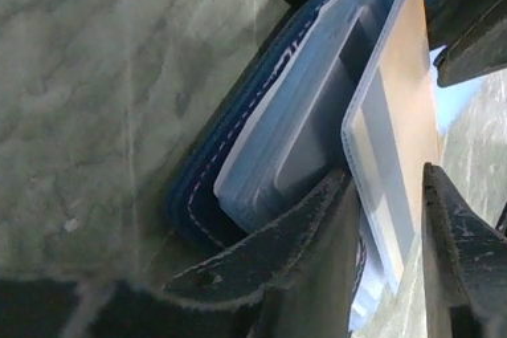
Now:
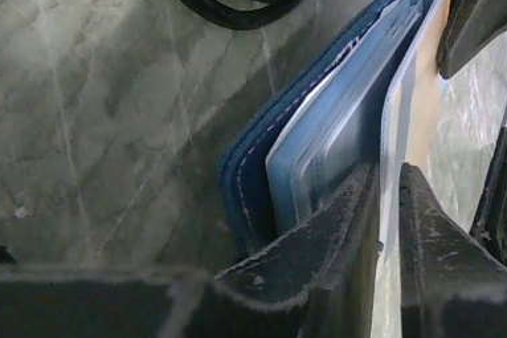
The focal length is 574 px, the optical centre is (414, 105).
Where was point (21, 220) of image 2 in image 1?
[71, 234]
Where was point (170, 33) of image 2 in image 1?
[253, 21]
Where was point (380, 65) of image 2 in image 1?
moved
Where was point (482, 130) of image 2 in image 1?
out of view
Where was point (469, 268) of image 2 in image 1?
on the gripper
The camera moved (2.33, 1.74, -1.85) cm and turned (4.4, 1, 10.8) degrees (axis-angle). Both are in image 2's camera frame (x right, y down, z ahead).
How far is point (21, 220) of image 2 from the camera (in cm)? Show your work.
Match in image 1: (71, 234)
Lens distortion: small
Without the rotation = (71, 234) rotated by (-4.4, -1, -10.8) degrees = (84, 348)
Parallax in y = 348 - 220 = 128 px
Pixels from centre = 348 - 105 = 243 px
Depth = (focal length · move down - pixels from centre · move ahead) / parallax = (574 · 1.74 - 243 · (-1.85)) / 128 = (998.76 - (-449.55)) / 128 = 1448.31 / 128 = 11.3 cm
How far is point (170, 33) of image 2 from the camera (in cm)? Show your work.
Match in image 1: (253, 21)
Lens distortion: small
Without the rotation = (253, 21) rotated by (-4.4, -1, -10.8) degrees = (234, 97)
Parallax in x = 234 - 170 = 64 px
Pixels from centre = 234 - 414 = -180 px
Depth = (focal length · move right - pixels from centre · move ahead) / parallax = (574 · 2.33 - (-180) · (-1.85)) / 64 = (1337.42 - 333) / 64 = 1004.42 / 64 = 15.7 cm
